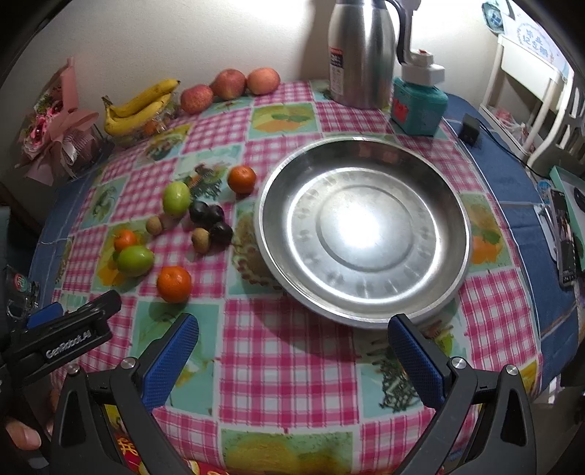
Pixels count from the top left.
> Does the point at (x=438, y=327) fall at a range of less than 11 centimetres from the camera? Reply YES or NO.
NO
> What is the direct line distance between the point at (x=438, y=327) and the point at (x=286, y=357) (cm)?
14.7 centimetres
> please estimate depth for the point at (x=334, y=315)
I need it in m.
0.167 metres
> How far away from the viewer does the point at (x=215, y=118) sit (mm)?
374 millimetres
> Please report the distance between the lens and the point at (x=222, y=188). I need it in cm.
28.3 centimetres
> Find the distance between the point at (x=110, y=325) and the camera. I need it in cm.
20.7 centimetres
